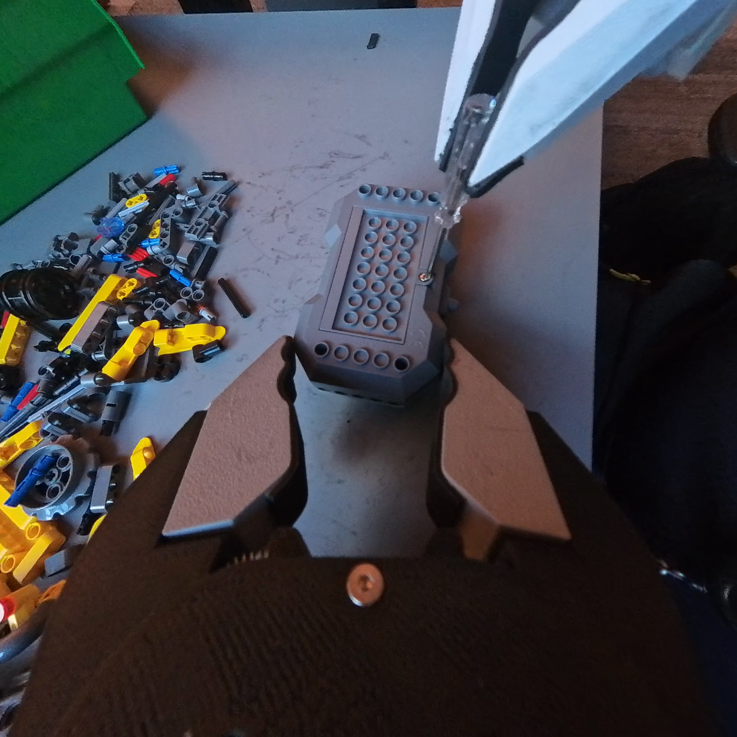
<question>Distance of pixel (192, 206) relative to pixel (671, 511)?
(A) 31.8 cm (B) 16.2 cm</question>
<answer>A</answer>
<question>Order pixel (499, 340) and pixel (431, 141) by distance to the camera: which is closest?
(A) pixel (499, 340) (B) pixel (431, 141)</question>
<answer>A</answer>
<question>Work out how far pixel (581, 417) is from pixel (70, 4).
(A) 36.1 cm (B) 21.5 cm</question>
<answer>A</answer>
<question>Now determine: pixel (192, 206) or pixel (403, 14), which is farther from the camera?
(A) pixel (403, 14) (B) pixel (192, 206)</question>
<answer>A</answer>
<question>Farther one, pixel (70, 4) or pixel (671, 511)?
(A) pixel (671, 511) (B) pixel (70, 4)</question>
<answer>B</answer>
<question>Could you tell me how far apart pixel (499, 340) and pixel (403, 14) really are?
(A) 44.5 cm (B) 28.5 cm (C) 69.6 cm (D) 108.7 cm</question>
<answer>B</answer>
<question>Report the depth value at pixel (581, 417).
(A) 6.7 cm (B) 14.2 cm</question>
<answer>B</answer>
